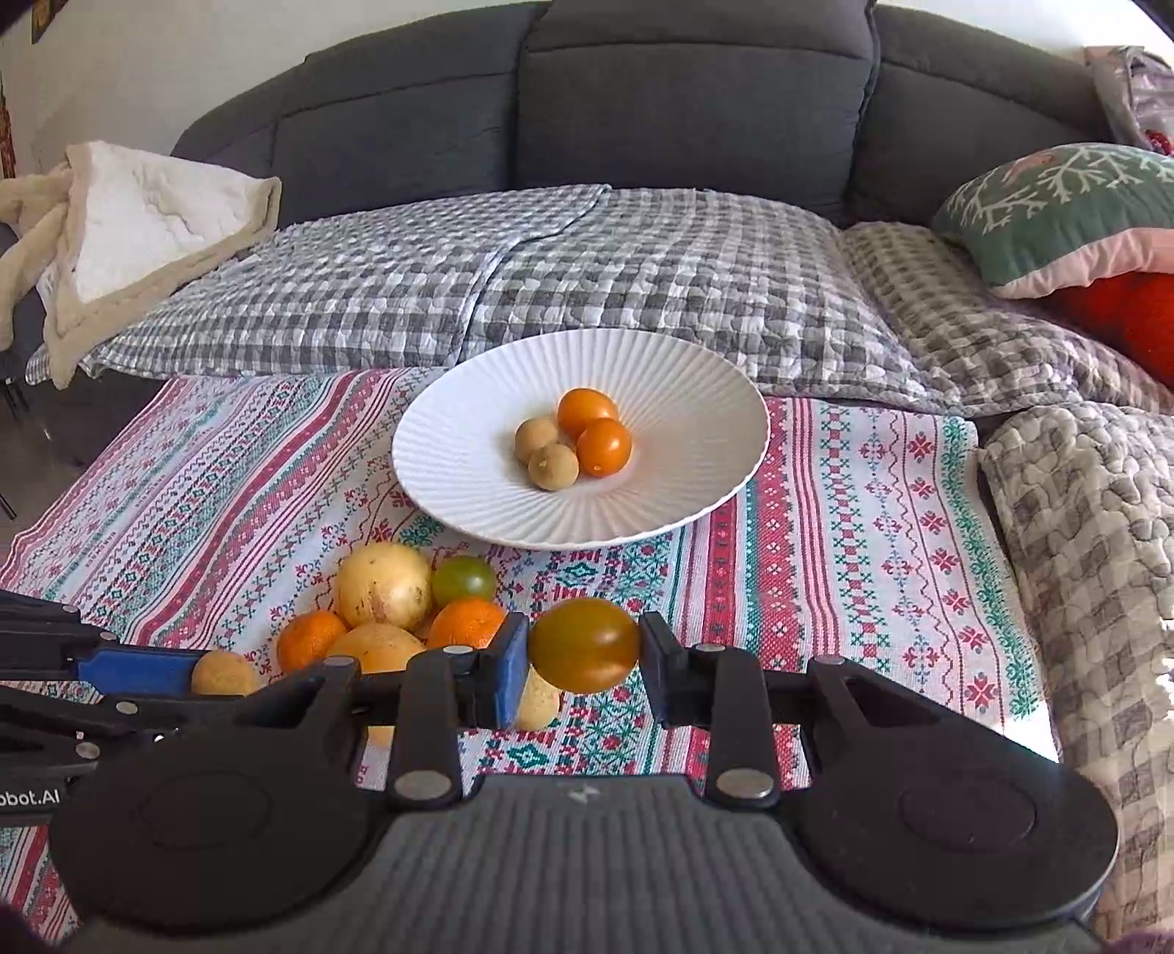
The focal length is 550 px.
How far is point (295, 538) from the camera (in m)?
0.29
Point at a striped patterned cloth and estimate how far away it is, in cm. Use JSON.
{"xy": [213, 521], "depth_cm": 31.3}
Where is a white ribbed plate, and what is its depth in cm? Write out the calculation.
Location: (695, 415)
Edge pixels: (392, 457), (767, 421)
Size in pixels = √((767 − 392)² + (457 − 421)²) = 377 px
Actual size ≈ 20.5 cm
Distance = focal length × actual size ÷ size in pixels = 550 × 20.5 ÷ 377 = 29.9 cm
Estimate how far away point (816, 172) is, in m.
0.65
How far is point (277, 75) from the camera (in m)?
0.87
